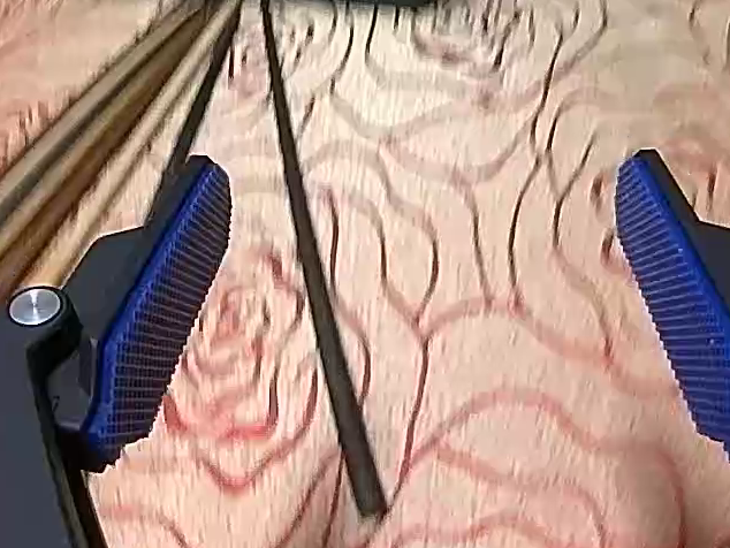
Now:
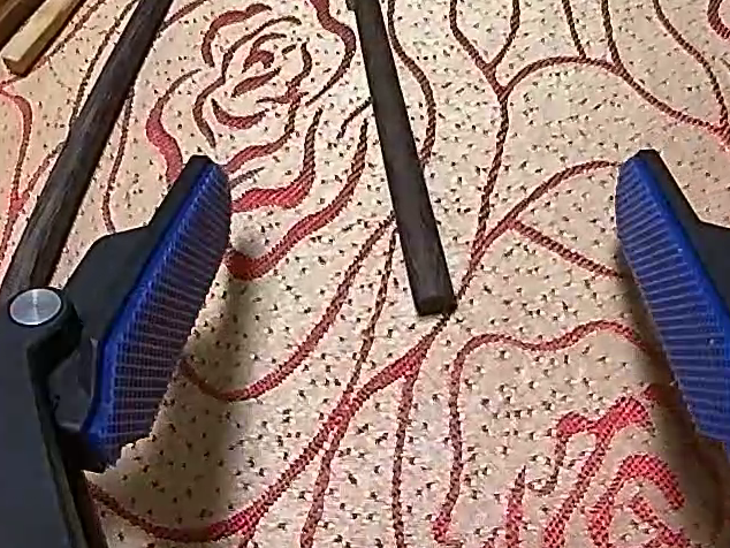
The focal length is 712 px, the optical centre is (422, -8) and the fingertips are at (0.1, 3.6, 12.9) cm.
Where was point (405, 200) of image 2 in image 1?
[348, 434]
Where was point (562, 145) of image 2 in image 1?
[472, 381]
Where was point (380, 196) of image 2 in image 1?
[328, 432]
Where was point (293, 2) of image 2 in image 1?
[252, 266]
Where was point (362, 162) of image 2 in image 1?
[314, 405]
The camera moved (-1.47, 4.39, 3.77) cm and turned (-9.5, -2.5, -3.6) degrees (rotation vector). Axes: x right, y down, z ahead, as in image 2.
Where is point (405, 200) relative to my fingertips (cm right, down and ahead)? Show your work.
Match in image 1: (348, 434)
Lens distortion: too large to triangulate
Depth by eye ~ 13.6 cm
Right of the camera = (x - centre x) * depth / focal length = (405 - 422) * 13.6 / 712 = -0.3 cm
Down from the camera = (y - centre y) * depth / focal length = (200 - (-8)) * 13.6 / 712 = 4.0 cm
Offset = (right, down, depth) - fingertips = (-0.3, 4.0, 13.6) - (0.1, 3.6, 12.9) = (-0.4, 0.4, 0.7) cm
If I closed now, would that point be between the fingertips? maybe
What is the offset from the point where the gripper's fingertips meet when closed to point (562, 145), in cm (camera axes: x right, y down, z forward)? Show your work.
Match in image 1: (472, 381)
Lens distortion: too large to triangulate
Depth by eye ~ 14.8 cm
Right of the camera = (x - centre x) * depth / focal length = (562 - 422) * 14.8 / 712 = 2.9 cm
Down from the camera = (y - centre y) * depth / focal length = (145 - (-8)) * 14.8 / 712 = 3.2 cm
Offset = (right, down, depth) - fingertips = (2.9, 3.2, 14.8) - (0.1, 3.6, 12.9) = (2.8, -0.4, 1.9) cm
If I closed now, would that point be between the fingertips? no
